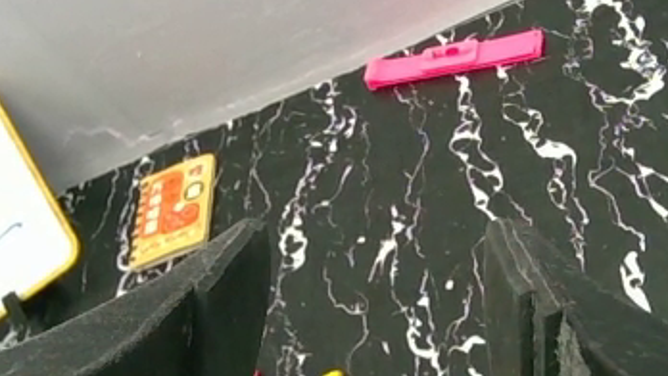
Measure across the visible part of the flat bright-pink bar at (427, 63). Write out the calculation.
True size: about 16.1 cm
Opposite edges: (364, 75), (544, 42)
Apparent size = sqrt((544 - 364)^2 + (75 - 42)^2) = 183 px
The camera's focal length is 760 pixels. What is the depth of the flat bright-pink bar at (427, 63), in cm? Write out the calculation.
Distance = focal length * true size / apparent size = 760 * 16.1 / 183 = 66.9 cm
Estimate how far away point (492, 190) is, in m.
0.54
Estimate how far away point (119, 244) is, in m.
0.70
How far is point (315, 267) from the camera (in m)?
0.57
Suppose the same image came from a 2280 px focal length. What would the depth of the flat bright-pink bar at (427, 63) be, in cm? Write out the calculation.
Distance = focal length * true size / apparent size = 2280 * 16.1 / 183 = 200.6 cm
